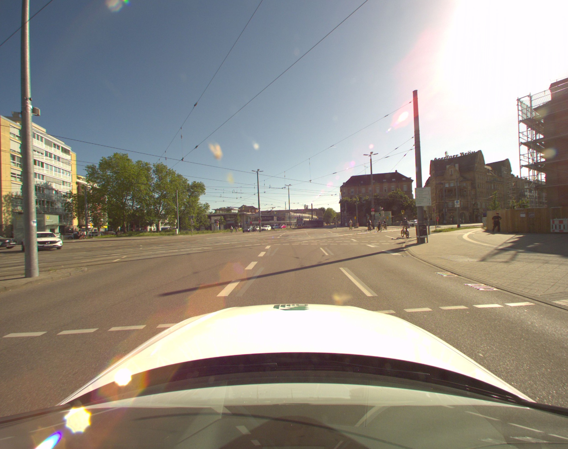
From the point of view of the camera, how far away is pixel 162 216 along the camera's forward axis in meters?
66.4

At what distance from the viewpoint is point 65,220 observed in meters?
51.6

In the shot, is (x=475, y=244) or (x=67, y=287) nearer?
(x=67, y=287)

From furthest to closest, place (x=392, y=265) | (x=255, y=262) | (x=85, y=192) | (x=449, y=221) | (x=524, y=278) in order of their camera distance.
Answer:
(x=449, y=221) → (x=85, y=192) → (x=255, y=262) → (x=392, y=265) → (x=524, y=278)

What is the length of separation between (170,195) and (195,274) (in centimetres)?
5847

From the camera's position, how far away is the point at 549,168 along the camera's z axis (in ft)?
61.4

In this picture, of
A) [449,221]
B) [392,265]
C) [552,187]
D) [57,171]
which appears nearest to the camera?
[392,265]

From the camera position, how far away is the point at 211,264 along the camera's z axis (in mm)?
8690

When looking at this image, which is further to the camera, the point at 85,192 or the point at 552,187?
the point at 85,192

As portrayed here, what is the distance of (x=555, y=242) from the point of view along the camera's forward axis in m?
10.9

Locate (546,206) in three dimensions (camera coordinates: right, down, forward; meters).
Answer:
(23.02, -1.47, 18.91)

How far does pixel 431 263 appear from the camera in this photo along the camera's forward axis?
8.06 metres

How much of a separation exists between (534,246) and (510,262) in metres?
4.66

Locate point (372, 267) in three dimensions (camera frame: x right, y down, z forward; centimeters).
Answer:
(305, 156, 763)

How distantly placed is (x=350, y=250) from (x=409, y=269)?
508 cm

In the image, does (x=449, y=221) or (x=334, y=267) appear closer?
(x=334, y=267)

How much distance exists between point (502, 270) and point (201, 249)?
14.3 meters

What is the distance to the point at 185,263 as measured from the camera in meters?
9.10

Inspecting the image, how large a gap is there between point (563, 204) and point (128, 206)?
68.9 m

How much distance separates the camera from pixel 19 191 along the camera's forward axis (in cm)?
4161

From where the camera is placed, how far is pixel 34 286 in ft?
18.9

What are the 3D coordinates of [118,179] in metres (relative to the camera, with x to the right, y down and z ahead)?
(-37.98, -9.78, 47.55)

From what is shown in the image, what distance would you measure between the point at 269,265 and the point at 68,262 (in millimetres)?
10120
